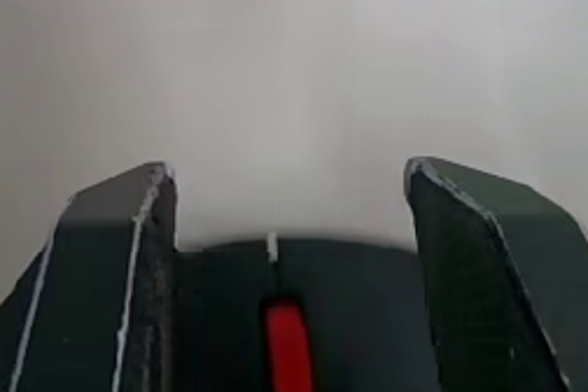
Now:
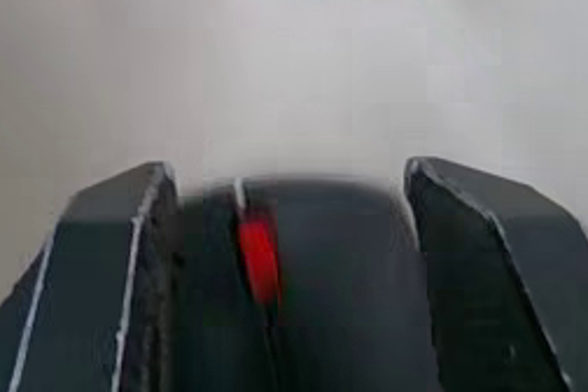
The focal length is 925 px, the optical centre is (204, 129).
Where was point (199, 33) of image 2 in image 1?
out of view
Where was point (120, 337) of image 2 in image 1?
on the gripper
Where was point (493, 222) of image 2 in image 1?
on the gripper
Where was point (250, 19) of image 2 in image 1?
out of view
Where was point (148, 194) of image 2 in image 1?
on the gripper
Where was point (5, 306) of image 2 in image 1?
on the gripper
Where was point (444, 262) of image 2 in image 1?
on the gripper
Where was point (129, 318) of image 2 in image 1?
on the gripper
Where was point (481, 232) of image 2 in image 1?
on the gripper
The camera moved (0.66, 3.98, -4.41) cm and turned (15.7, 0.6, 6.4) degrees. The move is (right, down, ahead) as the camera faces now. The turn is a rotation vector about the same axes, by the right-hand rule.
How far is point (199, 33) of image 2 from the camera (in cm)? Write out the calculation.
Match in image 1: out of view, so can't triangulate
Depth ~ 21.4 cm
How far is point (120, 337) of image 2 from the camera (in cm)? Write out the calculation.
Match in image 1: it moves with the camera, so can't triangulate
Depth ~ 6.4 cm
